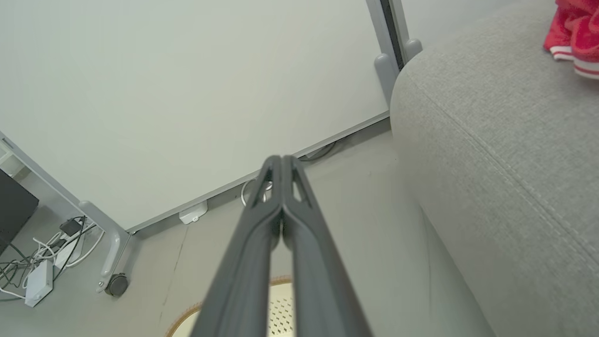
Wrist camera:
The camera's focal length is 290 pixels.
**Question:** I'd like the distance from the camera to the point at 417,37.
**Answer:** 69.7 cm

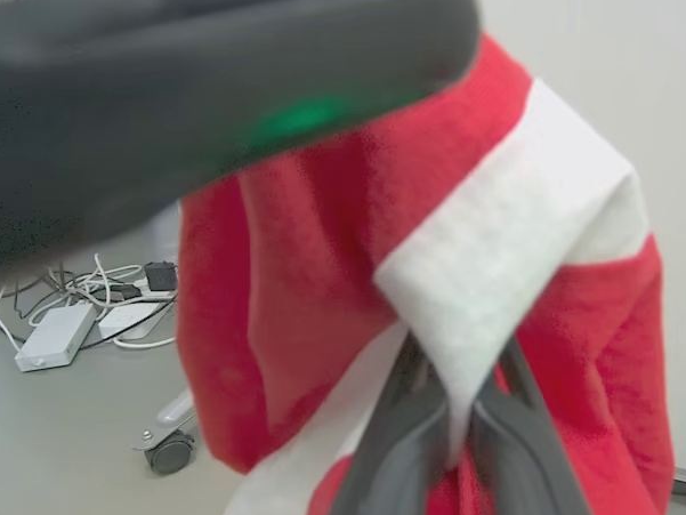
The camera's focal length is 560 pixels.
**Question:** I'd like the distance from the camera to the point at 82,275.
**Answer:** 147.7 cm

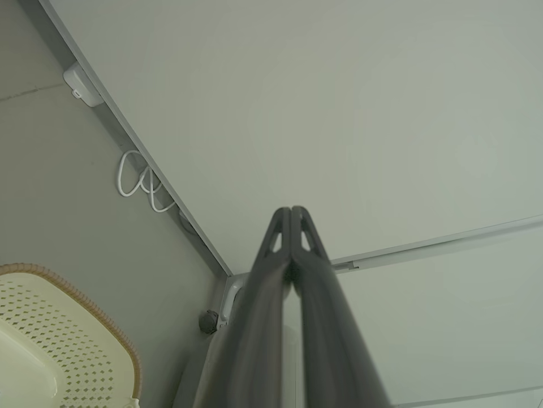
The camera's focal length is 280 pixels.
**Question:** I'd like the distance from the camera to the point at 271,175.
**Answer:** 74.8 cm

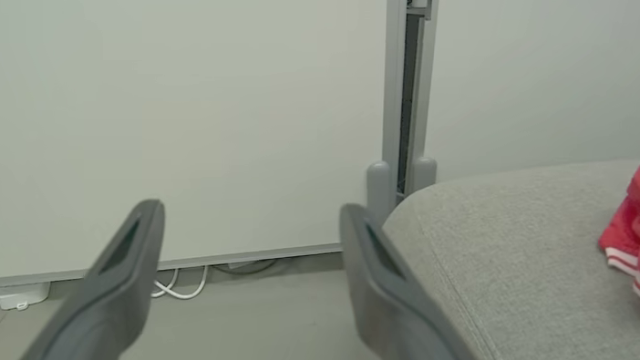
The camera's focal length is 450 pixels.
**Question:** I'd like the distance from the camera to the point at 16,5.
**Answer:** 59.2 cm

